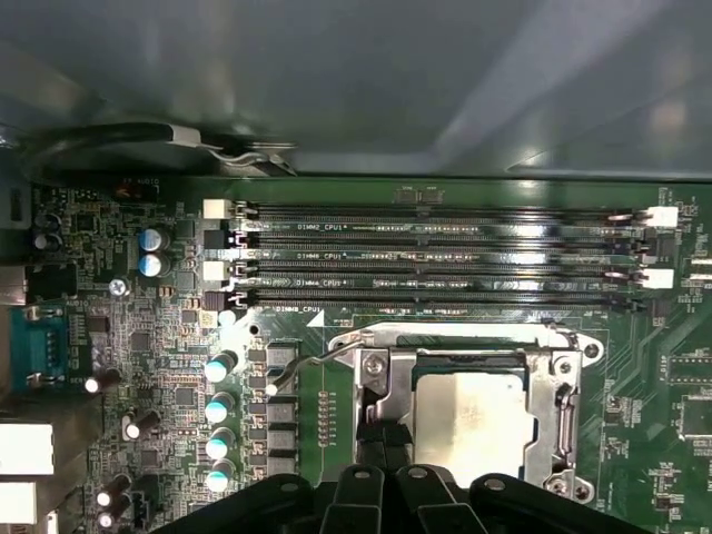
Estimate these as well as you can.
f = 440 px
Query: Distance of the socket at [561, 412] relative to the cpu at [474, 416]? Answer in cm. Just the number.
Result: 3.3
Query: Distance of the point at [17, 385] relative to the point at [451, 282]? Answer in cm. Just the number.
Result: 16.0
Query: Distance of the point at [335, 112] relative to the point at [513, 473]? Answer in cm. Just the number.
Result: 14.3
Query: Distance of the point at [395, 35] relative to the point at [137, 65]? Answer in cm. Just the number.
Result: 4.5
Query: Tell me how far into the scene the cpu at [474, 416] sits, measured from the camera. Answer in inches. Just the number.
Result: 6.3
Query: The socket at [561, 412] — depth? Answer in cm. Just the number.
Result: 16.3
